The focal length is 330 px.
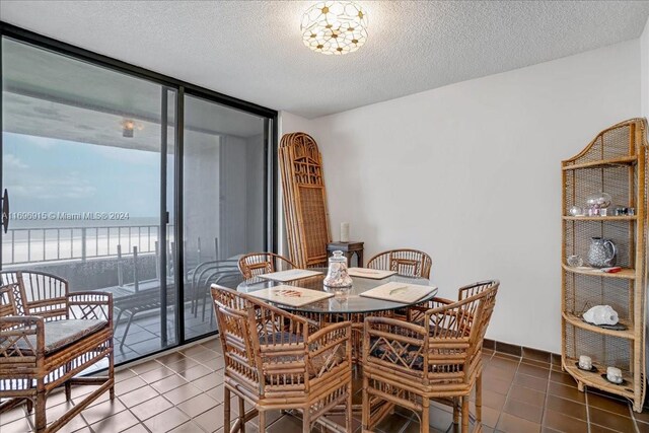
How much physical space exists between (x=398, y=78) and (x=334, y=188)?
160 cm

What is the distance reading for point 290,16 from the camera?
2.16 meters

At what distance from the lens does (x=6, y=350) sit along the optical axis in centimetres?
179

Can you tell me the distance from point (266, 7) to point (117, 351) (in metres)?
2.94

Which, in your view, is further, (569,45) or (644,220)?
(569,45)

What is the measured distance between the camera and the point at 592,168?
257 cm

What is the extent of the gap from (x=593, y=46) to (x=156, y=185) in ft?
12.6

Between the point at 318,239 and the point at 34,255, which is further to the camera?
the point at 318,239

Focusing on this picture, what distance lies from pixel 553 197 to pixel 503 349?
1.44 meters

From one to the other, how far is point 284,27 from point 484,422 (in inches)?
114

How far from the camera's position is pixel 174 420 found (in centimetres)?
208

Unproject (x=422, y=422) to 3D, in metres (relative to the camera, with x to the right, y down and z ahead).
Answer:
(0.46, 0.96, 1.53)

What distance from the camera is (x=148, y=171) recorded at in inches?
119

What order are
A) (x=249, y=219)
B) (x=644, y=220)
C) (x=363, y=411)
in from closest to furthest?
(x=363, y=411)
(x=644, y=220)
(x=249, y=219)

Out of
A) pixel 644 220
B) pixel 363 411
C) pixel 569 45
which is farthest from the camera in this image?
pixel 569 45

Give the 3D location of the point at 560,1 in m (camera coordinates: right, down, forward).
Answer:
(1.44, -1.32, 2.02)

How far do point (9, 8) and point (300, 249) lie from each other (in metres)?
3.00

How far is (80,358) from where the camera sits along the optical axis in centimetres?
211

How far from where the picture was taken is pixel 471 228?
3221 millimetres

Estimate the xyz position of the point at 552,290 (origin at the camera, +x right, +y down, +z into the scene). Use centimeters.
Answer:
(194, 63, 280)

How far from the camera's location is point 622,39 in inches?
97.0

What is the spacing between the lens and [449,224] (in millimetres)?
3354
